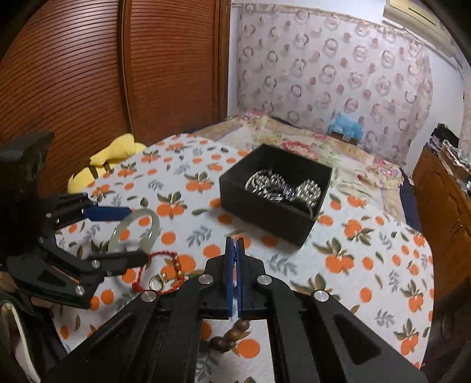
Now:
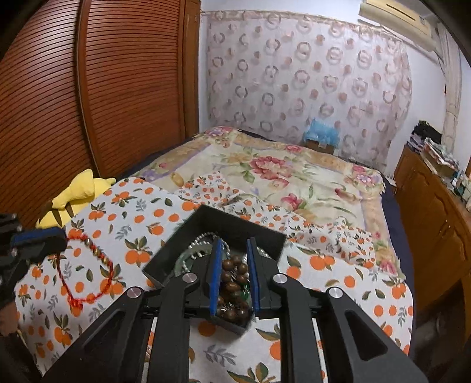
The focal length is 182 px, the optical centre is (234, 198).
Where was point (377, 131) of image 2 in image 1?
[399, 130]
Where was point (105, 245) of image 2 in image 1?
[163, 179]
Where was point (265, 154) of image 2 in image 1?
[294, 139]
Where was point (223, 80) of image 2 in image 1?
[253, 69]
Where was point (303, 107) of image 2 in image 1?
[329, 100]
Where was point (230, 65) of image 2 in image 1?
[260, 55]
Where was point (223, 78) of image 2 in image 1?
[253, 67]
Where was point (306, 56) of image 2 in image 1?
[333, 52]
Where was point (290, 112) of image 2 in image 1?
[316, 104]
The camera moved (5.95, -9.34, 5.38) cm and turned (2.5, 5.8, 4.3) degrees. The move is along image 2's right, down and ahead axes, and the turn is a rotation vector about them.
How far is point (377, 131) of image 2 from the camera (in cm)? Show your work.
Same point in image 1: (399, 130)
Lens distortion: too large to triangulate
Depth by eye ≈ 133.3 cm
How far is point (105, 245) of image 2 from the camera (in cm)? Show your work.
Same point in image 1: (163, 179)
Lens distortion: too large to triangulate
Depth by eye ≈ 25.2 cm
